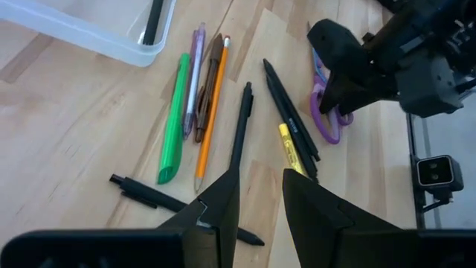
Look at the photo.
Is the gripper lined up with the green marker at <171, 158> to within 4.7 centimetres?
a: Yes
b: No

b: No

How far is the green marker at <171, 158> beyond where the jaws currently end, along the gripper axis?
a: 6 centimetres
b: 12 centimetres
c: 3 centimetres

b: 12 centimetres

Measure how far the black pen at <283, 96> is from the gripper's fingertips.
a: 47 centimetres
b: 24 centimetres

b: 24 centimetres

Give the lateral move that would center the gripper on the yellow marker at <293, 159>.
a: left: 6 centimetres
b: right: 6 centimetres

b: right: 6 centimetres

tcp to the yellow marker at <293, 159> along the approach axis, how far
a: 39 centimetres
b: 26 centimetres
c: 18 centimetres

c: 18 centimetres

